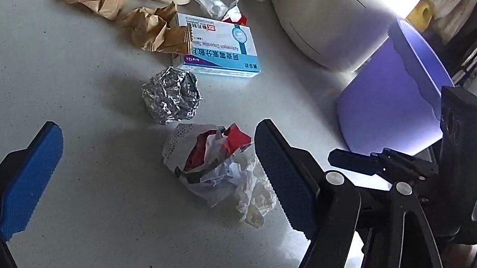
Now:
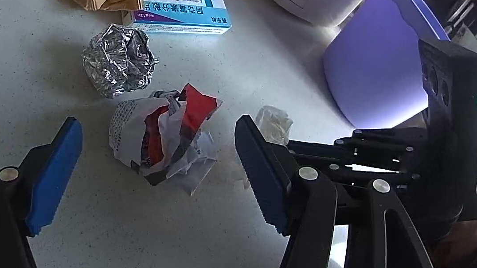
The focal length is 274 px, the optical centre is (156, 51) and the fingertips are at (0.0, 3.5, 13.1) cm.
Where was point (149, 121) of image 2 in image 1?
[200, 138]
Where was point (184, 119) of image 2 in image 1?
[224, 143]
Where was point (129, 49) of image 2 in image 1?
[181, 88]
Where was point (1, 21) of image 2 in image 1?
[71, 53]
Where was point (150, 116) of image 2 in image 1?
[202, 134]
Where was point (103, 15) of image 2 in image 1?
[157, 56]
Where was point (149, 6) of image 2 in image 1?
[195, 51]
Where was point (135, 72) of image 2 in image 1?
[185, 106]
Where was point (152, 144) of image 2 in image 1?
[197, 156]
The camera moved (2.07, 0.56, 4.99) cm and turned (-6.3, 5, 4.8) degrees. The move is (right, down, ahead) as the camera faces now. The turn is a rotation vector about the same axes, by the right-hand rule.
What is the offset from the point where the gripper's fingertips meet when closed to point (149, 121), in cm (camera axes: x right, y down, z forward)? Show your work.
Match in image 1: (200, 138)
Lens distortion: too large to triangulate
Depth by eye ≈ 14.0 cm
Right of the camera = (x - centre x) · depth / focal length = (149 - 156) · 14.0 / 274 = -0.4 cm
Down from the camera = (y - centre y) · depth / focal length = (121 - 51) · 14.0 / 274 = 3.6 cm
Offset = (right, down, depth) - fingertips = (-0.4, 3.6, 14.0) - (0.0, 3.5, 13.1) = (-0.4, 0.1, 0.9) cm
Would closing now pinch that exact spot? maybe
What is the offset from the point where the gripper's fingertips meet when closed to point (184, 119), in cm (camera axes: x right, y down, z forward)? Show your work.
Match in image 1: (224, 143)
Lens distortion: too large to triangulate
Depth by eye ≈ 13.4 cm
Right of the camera = (x - centre x) · depth / focal length = (184 - 156) · 13.4 / 274 = 1.4 cm
Down from the camera = (y - centre y) · depth / focal length = (119 - 51) · 13.4 / 274 = 3.3 cm
Offset = (right, down, depth) - fingertips = (1.4, 3.3, 13.4) - (0.0, 3.5, 13.1) = (1.4, -0.2, 0.3) cm
Would closing now pinch that exact spot? yes
